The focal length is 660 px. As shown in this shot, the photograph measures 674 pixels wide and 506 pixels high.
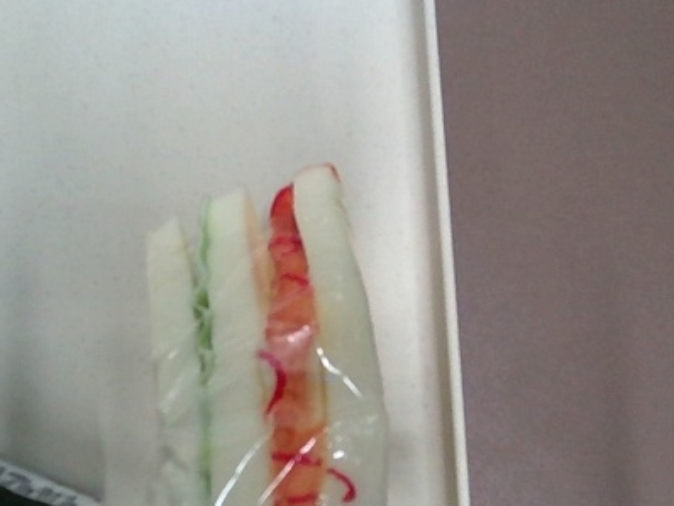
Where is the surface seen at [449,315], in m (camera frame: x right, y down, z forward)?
(0.034, 0.019, 0.198)

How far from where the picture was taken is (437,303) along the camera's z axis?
0.656 ft

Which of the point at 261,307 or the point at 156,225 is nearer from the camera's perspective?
the point at 261,307

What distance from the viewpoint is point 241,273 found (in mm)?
134

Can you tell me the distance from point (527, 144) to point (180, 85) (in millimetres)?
111

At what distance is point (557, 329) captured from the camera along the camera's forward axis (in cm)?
20.3

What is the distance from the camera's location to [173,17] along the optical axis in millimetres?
209

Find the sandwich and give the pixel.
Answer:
(271, 429)

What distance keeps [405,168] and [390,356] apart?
0.058 meters

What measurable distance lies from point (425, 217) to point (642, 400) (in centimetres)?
8.8

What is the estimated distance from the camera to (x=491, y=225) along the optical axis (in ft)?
0.675

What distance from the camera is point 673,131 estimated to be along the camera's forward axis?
0.213 meters

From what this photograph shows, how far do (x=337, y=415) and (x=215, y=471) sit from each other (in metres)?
0.024

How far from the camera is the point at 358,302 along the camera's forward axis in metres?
0.133

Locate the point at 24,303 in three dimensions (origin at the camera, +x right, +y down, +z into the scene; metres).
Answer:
(-0.094, 0.015, 0.193)

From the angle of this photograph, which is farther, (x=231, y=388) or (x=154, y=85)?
(x=154, y=85)

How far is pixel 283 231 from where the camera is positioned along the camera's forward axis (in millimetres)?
142

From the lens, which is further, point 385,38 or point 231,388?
point 385,38
